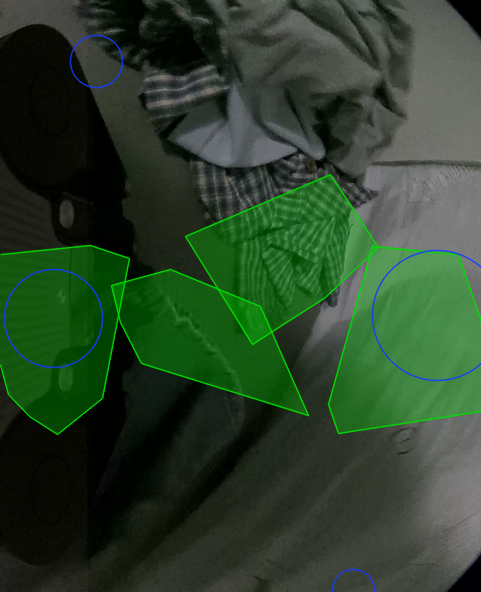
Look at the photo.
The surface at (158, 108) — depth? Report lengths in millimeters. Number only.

122

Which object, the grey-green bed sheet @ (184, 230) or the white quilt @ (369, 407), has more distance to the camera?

white quilt

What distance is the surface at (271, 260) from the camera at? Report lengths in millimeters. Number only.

227

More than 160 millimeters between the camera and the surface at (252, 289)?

Yes.

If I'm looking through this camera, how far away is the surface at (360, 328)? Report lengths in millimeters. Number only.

299

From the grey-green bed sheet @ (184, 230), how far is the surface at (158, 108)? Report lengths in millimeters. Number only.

83

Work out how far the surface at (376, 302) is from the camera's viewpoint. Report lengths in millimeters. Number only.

307

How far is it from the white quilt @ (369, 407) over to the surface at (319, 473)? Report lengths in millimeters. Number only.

80

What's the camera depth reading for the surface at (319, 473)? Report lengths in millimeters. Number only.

204

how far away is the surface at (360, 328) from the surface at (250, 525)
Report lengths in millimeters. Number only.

252

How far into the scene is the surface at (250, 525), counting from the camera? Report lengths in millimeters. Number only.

191

